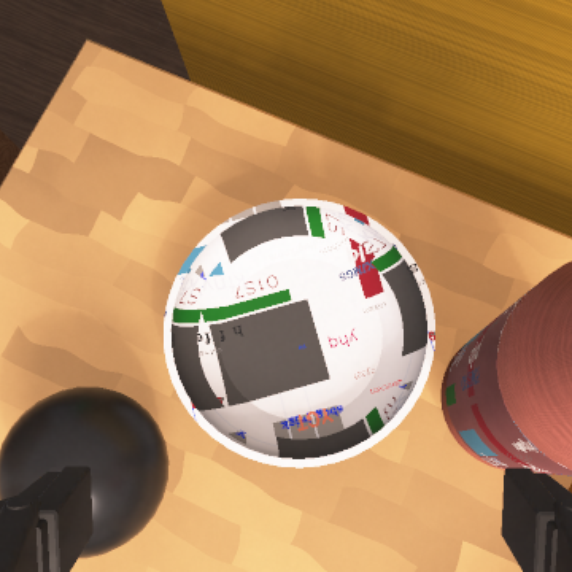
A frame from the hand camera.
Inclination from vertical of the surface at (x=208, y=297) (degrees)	46
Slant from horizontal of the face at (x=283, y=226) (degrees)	55
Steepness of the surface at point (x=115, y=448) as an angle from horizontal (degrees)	39
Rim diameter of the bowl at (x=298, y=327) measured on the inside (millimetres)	109
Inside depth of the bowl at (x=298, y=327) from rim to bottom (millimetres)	25
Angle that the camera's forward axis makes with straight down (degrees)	14
